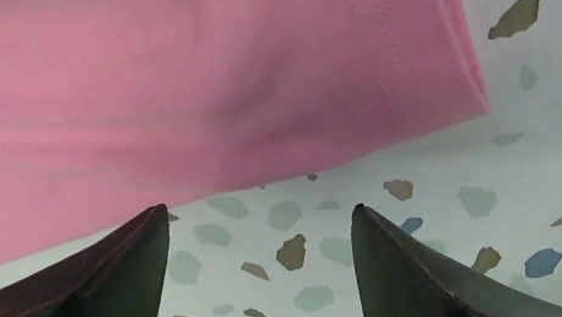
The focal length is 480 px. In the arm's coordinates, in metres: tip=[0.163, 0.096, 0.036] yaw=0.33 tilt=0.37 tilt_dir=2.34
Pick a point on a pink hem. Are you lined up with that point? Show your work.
Pink hem: at (230, 140)
Where the gripper would land: (273, 167)
Error right in the picture ≈ -0.016 m
Error up in the picture ≈ 0.010 m
Picture right, in the arm's axes = (cos(yaw), sin(yaw)) = (cos(0.33), sin(0.33)) = (0.946, 0.324)
Picture up, in the arm's axes = (-sin(yaw), cos(yaw)) = (-0.324, 0.946)
Move = error right * picture right + error up * picture up = -0.016 * (0.946, 0.324) + 0.010 * (-0.324, 0.946) = (-0.018, 0.004) m
New position = tip + move = (0.163, 0.096) + (-0.018, 0.004) = (0.145, 0.100) m
Distance to move = sqrt((-0.018)^2 + 0.004^2) = 0.018 m
Lined up (within 0.02 m)? 0.018 < 0.02, so yes
